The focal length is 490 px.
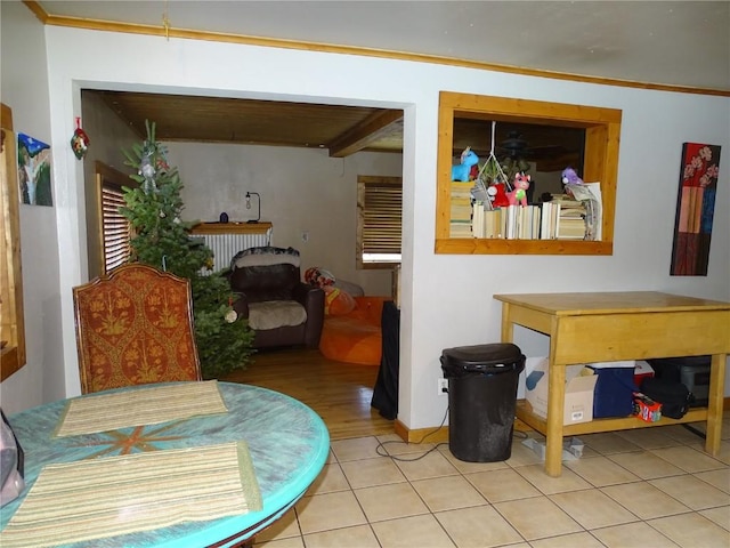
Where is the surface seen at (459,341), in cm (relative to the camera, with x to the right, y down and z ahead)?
(60, 44, 313)

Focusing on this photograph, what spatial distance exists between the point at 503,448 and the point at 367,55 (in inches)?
93.8

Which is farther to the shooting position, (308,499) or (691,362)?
(691,362)

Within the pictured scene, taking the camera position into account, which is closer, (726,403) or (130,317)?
(130,317)

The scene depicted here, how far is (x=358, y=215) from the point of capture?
6.84m

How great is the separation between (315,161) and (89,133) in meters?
3.51

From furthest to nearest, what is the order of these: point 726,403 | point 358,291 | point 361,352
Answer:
1. point 358,291
2. point 361,352
3. point 726,403

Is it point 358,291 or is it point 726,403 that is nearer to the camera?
point 726,403

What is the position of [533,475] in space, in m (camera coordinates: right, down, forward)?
(0.92, 1.10, 2.68)

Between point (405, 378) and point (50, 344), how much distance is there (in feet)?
6.46

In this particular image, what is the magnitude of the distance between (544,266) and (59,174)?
2.86 metres

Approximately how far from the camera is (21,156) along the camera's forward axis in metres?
1.98

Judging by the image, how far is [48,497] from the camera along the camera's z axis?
42.4 inches

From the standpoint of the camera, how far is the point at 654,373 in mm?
3266

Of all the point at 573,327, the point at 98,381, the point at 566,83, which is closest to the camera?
the point at 98,381

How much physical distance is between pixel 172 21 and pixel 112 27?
313mm

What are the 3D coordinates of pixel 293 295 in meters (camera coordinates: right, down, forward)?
(-0.82, 0.24, 5.62)

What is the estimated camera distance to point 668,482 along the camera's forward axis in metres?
2.62

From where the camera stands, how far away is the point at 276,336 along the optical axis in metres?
5.11

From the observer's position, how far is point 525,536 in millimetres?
2129

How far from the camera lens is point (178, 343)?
2283mm

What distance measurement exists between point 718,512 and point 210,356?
10.8 feet

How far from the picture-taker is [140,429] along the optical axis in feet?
4.75
